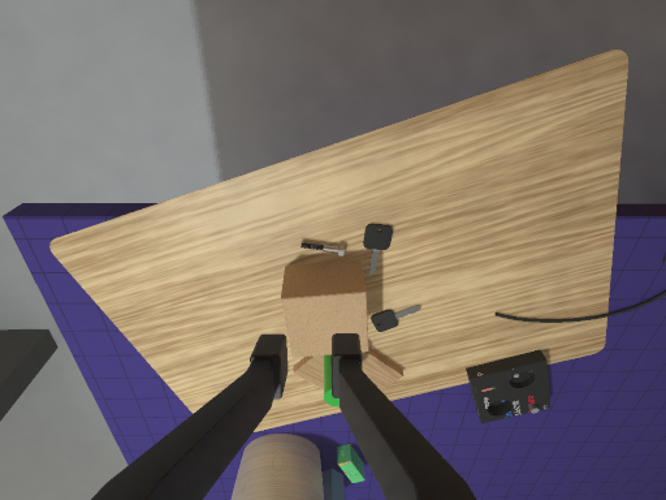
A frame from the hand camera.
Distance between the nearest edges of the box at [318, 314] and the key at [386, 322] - 0.3 inches
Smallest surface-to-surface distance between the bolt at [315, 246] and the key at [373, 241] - 0.6 inches
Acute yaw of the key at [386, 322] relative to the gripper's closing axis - 26 deg
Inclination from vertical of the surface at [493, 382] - 90 deg
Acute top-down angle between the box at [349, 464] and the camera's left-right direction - 68 deg
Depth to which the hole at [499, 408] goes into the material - 0.5 inches
